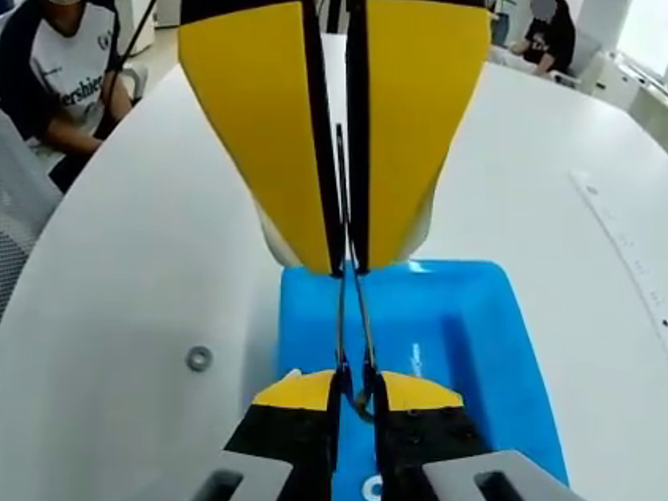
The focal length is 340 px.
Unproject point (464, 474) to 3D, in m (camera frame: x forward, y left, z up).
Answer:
(0.054, -0.025, -0.047)

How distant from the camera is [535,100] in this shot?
20.32 inches

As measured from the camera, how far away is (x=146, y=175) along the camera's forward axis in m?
0.27

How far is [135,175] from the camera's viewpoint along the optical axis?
0.27 metres

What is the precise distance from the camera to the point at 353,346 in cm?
19.1

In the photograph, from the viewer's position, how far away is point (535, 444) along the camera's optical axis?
0.390 ft

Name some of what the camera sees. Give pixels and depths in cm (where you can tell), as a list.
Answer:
- container (411, 311): 20.0 cm
- tweezers (345, 202)

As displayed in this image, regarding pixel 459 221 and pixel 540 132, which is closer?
pixel 459 221

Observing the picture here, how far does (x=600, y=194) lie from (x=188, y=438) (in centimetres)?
49.4

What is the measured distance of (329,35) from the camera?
605 millimetres

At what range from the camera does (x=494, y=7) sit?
1.71 m

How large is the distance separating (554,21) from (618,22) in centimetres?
255.9

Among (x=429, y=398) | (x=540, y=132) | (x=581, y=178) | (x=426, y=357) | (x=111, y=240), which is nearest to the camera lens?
(x=429, y=398)

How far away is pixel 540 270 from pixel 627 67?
3.82 meters

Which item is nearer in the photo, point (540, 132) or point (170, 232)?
point (170, 232)

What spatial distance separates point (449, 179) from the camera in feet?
1.01

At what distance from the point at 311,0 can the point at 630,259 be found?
398 mm

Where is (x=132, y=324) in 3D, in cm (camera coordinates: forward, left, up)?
(18.4, 12.9, -4.9)
